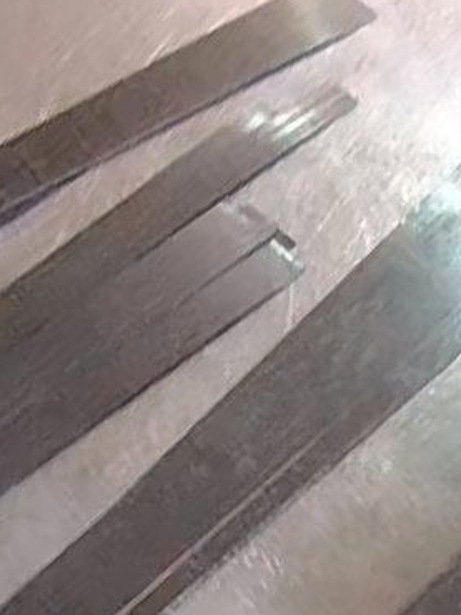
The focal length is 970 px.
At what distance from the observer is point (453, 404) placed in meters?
0.33

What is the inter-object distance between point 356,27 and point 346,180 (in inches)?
3.57

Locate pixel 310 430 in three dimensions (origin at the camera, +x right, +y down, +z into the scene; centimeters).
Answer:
(2.7, 4.1, 31.9)

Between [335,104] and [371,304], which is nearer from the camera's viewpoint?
[371,304]

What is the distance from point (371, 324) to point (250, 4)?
172 millimetres

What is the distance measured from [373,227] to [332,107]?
2.54 inches

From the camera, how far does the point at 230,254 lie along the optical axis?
36.6 cm

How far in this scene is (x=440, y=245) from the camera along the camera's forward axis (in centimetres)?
37.0

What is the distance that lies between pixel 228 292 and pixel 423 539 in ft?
0.38

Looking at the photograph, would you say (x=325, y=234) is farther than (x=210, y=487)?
Yes

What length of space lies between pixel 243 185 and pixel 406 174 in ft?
0.21

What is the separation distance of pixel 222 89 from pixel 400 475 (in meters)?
0.18

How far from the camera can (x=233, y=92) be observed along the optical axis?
1.318 ft

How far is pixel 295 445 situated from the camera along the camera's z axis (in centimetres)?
31.5

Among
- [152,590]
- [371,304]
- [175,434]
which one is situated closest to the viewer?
[152,590]

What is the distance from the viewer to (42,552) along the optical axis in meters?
0.29

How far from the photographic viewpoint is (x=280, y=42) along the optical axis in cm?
42.7

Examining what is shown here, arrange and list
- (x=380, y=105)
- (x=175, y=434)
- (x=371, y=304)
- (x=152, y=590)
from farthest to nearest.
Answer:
(x=380, y=105) > (x=371, y=304) > (x=175, y=434) > (x=152, y=590)

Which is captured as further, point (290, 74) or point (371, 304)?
point (290, 74)

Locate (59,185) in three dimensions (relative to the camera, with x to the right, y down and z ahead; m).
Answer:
(-0.064, -0.044, 0.372)

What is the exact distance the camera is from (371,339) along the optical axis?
0.34 m

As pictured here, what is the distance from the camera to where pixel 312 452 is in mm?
314

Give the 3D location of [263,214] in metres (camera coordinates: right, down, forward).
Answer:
(0.012, -0.034, 0.373)
